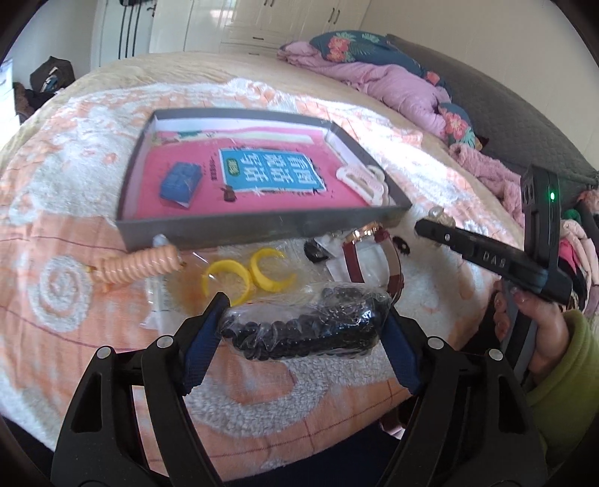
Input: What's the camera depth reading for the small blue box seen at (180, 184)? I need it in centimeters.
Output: about 18.1 centimeters
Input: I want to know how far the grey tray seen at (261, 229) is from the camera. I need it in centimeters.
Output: about 18.4 centimeters
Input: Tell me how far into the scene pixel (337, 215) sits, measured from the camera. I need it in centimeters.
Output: about 20.7 centimeters
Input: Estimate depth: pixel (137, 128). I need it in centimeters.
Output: about 26.9 centimeters
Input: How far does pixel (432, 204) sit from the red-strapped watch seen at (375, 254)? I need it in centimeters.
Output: about 21.4 centimeters
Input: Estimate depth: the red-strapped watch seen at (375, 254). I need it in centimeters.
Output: about 20.2 centimeters
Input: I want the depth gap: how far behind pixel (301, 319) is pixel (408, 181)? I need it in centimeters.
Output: about 27.0 centimeters
